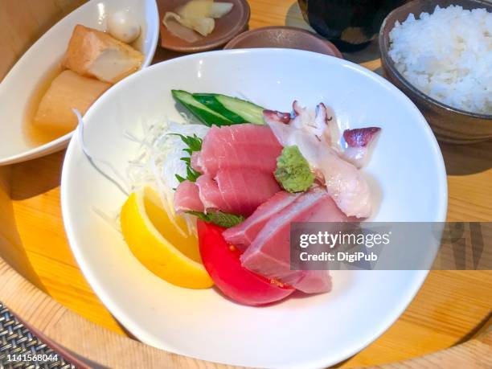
### Could you check if the lemon wedge near x=161, y=241 is closer to the camera than 0.3 m?
Options: No | Yes
No

### Could you check if the cucumber slice near x=200, y=109 is closer to the camera than 0.29 m?
Options: Yes | No
No

### Could you check if the shredded daikon radish near x=151, y=165 is closer to the camera than 1.1 m?
Options: Yes | No
Yes

### Could you check if the tomato wedge near x=234, y=270 is closer to the camera than 0.3 m?
Options: No | Yes
No

### Could you check if the white rice is closer to the camera than 0.2 m?
Options: Yes | No
No

